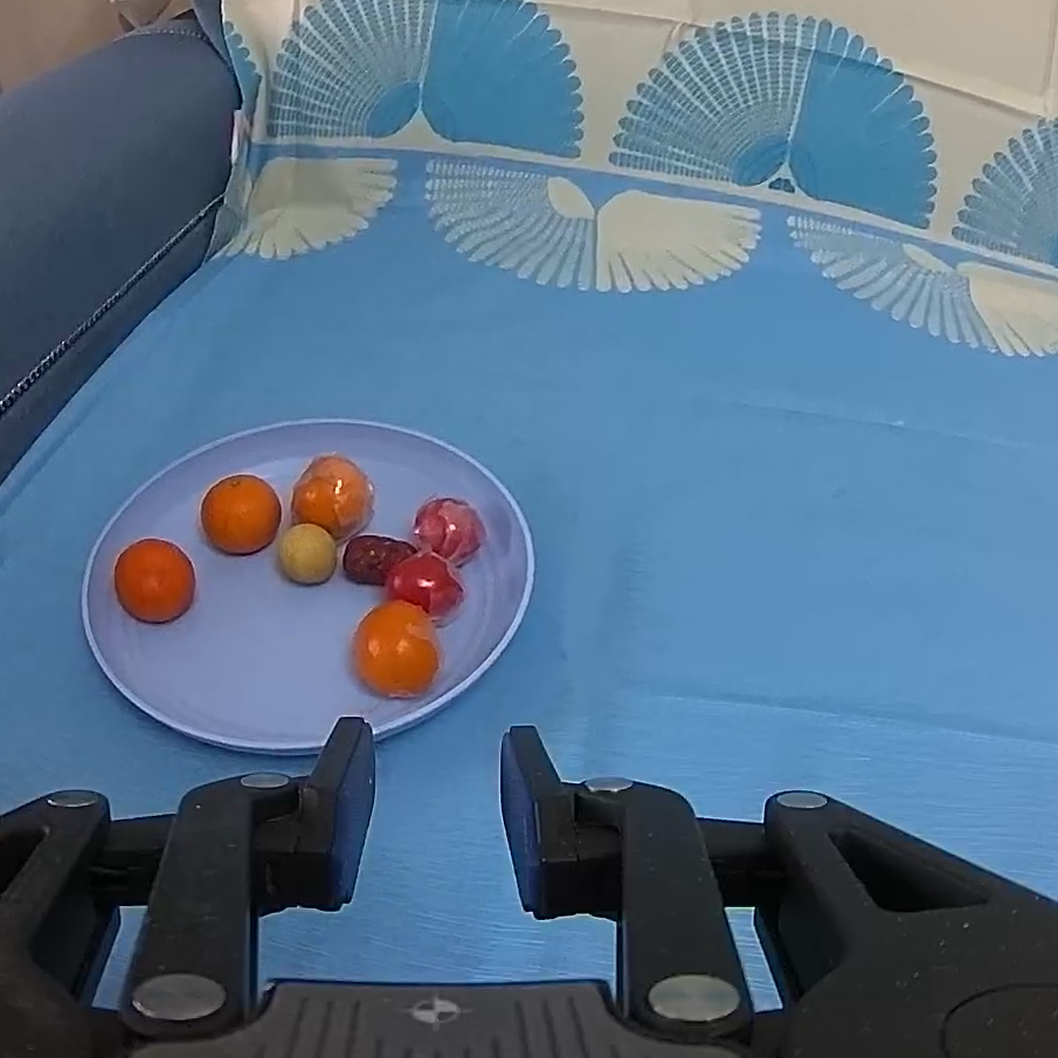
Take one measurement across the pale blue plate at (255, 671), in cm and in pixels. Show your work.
True size ≈ 20.1 cm
Edge pixels: (87, 636), (528, 534)
Apparent size = √((528 - 87)² + (636 - 534)²) = 453 px
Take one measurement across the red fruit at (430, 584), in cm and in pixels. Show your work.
True size ≈ 3.2 cm
Edge pixels: (395, 567), (461, 600)
Apparent size = √((461 - 395)² + (600 - 567)²) = 74 px
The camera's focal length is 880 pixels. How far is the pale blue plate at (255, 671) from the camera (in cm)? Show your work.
Depth = focal length × true size / apparent size = 880 × 20.1 / 453 = 39.0 cm
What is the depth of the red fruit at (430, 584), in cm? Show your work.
Depth = focal length × true size / apparent size = 880 × 3.2 / 74 = 38.1 cm
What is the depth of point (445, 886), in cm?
29.6
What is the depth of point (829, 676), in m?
0.355
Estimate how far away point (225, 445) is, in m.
0.446
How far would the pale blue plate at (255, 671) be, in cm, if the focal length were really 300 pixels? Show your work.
Depth = focal length × true size / apparent size = 300 × 20.1 / 453 = 13.3 cm
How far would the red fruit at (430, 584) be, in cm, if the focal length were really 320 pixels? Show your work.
Depth = focal length × true size / apparent size = 320 × 3.2 / 74 = 13.8 cm
